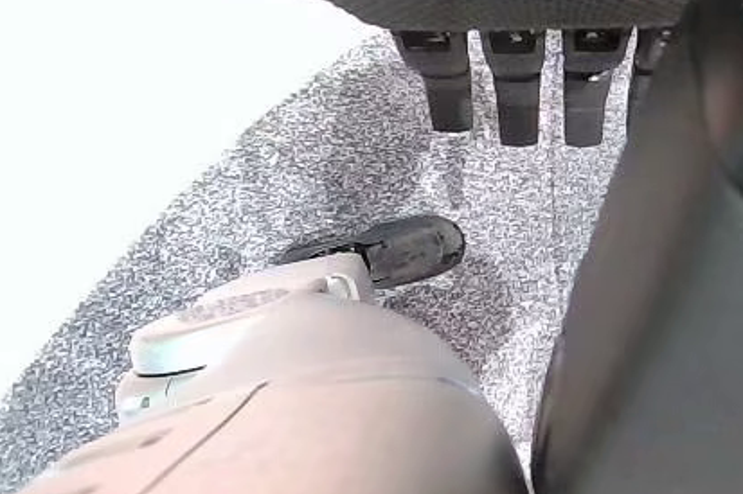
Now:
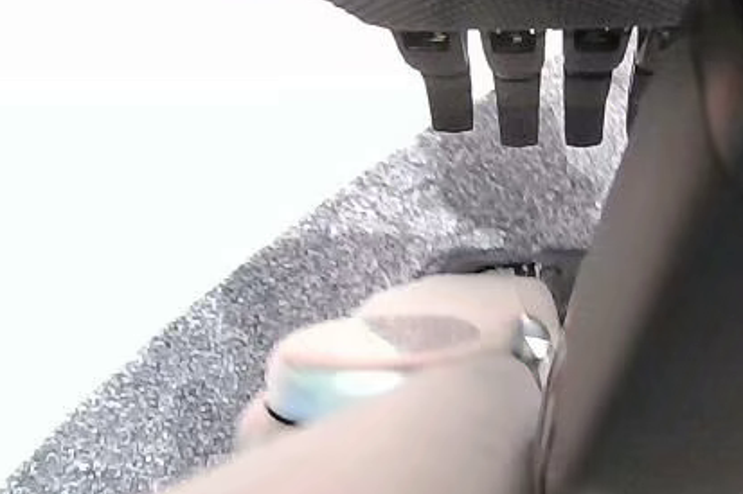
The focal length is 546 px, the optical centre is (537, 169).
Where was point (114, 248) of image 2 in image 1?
out of view
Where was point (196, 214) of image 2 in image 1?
[23, 266]
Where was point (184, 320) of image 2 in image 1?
[39, 363]
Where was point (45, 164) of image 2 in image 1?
out of view
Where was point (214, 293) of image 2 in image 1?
[62, 333]
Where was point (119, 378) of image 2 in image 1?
out of view
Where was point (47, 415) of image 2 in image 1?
out of view
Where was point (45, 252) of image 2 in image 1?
out of view
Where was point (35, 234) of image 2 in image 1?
out of view
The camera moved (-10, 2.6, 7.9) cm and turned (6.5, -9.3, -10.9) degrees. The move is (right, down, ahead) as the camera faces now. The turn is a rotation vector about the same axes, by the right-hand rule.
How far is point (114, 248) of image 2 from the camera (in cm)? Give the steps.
Match in image 1: out of view, so can't triangulate
Depth ≈ 47.2 cm
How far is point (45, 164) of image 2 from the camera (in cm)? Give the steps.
Match in image 1: out of view, so can't triangulate
Depth ≈ 47.6 cm
